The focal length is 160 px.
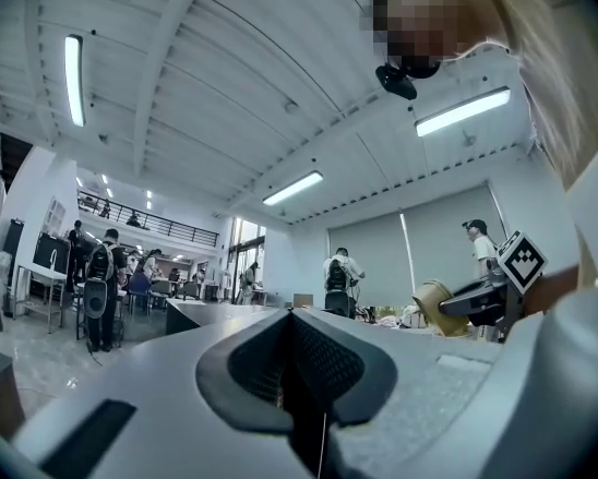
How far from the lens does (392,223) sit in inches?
123.37

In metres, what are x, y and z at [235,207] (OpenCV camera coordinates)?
(-1.346, -0.657, 3.285)

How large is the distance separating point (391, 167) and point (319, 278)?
283.1cm

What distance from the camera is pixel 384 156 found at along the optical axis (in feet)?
7.021

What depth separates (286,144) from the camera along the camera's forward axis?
1.988 m

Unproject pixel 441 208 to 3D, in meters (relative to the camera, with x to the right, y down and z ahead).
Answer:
(2.693, -0.520, 2.549)

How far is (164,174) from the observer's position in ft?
7.701

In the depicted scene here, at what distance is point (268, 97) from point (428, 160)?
2.567 metres

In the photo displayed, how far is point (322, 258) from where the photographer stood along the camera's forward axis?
397.0 centimetres

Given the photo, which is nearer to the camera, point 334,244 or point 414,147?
point 414,147

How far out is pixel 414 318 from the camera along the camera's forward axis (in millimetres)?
2394

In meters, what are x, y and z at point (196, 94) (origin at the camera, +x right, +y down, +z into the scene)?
(-1.069, -1.511, 1.172)

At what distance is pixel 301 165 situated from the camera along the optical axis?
238.0 centimetres

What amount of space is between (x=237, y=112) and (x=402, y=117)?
193.2 cm

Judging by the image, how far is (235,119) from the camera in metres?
1.554

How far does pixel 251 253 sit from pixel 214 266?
1370 millimetres

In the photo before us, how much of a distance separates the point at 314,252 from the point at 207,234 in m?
3.405

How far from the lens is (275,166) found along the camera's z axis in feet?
7.689

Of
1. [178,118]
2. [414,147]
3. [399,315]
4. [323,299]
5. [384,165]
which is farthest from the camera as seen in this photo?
[323,299]

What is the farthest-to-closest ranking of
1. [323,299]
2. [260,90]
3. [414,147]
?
1. [323,299]
2. [414,147]
3. [260,90]

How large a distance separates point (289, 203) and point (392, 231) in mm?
2244

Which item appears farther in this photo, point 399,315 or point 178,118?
point 399,315

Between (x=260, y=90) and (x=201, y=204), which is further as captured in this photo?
(x=201, y=204)
